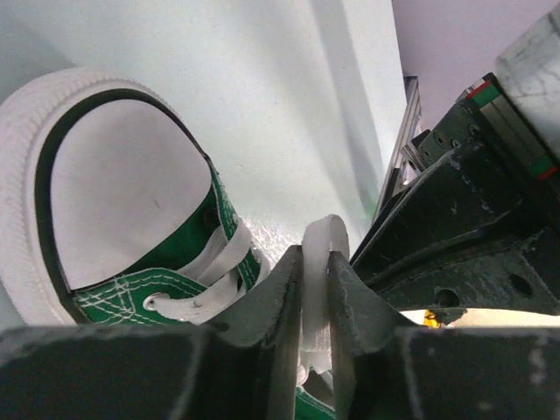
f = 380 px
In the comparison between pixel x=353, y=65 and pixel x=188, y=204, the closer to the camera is pixel x=188, y=204.
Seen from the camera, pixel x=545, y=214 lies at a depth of nine centimetres.
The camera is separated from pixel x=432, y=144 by thirteen centimetres.
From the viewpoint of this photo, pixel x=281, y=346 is seven centimetres away.
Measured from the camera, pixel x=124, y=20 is seventeen centimetres away.
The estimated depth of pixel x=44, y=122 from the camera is twelve centimetres.
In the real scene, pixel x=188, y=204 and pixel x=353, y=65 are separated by thirty-two centimetres, point to point.
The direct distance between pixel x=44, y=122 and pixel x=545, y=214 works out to fourteen centimetres.
